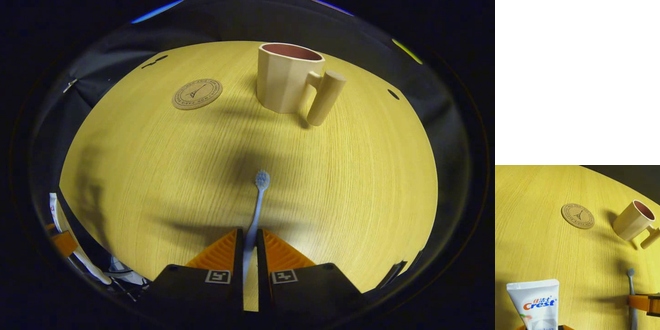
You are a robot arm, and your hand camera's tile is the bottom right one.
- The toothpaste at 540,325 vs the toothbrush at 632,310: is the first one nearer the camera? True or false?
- True
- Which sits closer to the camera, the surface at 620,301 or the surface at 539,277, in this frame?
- The surface at 539,277 is closer.
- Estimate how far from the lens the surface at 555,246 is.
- Around 29.4 cm.
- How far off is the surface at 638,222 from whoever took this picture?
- Close to 34.9 cm.
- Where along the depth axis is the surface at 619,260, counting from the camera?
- Close to 35.2 cm.
